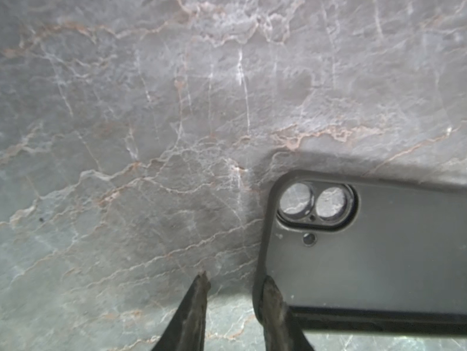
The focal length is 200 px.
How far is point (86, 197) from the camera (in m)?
0.087
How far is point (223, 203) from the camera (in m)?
0.092
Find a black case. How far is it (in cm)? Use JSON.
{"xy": [386, 251], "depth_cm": 9.8}
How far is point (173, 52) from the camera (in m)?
0.080
